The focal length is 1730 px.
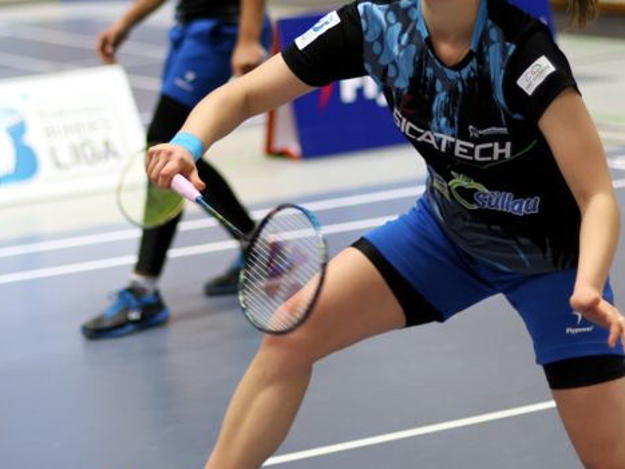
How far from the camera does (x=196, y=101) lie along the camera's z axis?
6.20 metres

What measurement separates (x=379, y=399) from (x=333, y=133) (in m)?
4.43

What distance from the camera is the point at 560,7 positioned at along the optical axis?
55.2ft

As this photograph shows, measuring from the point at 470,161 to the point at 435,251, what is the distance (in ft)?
0.70

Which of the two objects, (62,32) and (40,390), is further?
(62,32)

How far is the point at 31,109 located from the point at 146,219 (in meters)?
2.90

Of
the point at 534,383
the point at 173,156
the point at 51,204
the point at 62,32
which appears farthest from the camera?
the point at 62,32

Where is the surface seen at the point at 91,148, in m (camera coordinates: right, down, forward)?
(-1.14, -0.45, 8.93)

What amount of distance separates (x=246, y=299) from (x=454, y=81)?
614 millimetres

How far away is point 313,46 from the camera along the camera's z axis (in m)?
3.67

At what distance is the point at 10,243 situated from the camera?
7.84 m

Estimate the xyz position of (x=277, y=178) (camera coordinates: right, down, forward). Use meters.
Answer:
(-0.18, -0.29, 9.05)

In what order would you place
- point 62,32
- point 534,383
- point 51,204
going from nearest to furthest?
1. point 534,383
2. point 51,204
3. point 62,32

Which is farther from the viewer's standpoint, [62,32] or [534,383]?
[62,32]

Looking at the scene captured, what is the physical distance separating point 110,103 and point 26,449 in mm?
4328

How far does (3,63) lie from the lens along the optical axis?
14409 millimetres

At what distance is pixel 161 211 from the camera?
6.02 m

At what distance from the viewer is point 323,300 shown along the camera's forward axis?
354 cm

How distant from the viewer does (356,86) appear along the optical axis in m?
9.49

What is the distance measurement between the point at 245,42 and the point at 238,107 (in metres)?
2.51

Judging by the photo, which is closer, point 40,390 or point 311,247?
point 311,247

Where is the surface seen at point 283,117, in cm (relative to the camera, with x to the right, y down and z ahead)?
(-16, -65, 962)

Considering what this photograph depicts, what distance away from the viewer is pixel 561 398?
3.56 metres
